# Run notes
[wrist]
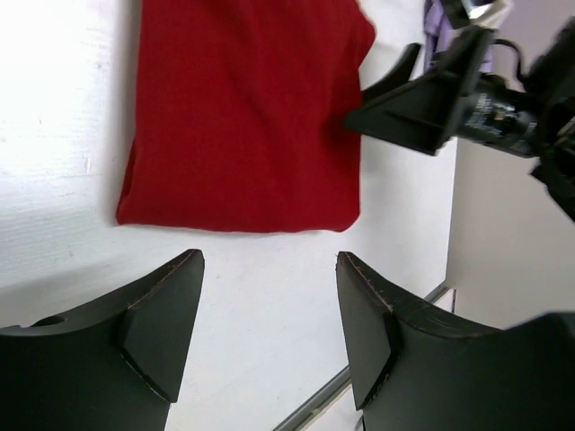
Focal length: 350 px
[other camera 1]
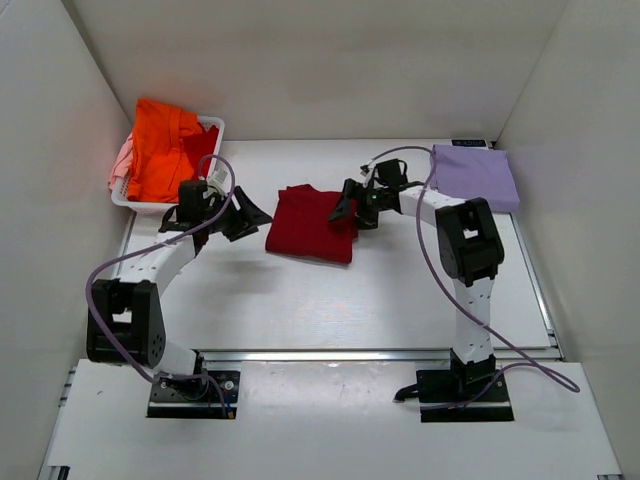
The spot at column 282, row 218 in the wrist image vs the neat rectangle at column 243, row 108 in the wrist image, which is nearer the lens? neat rectangle at column 243, row 108 in the wrist image
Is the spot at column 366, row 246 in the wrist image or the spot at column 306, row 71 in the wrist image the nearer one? spot at column 306, row 71 in the wrist image
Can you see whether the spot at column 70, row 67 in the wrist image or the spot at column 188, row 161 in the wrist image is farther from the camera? spot at column 188, row 161 in the wrist image
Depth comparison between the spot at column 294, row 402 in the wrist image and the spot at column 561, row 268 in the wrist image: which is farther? spot at column 561, row 268 in the wrist image
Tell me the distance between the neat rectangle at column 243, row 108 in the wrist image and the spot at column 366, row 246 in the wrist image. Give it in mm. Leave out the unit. 291
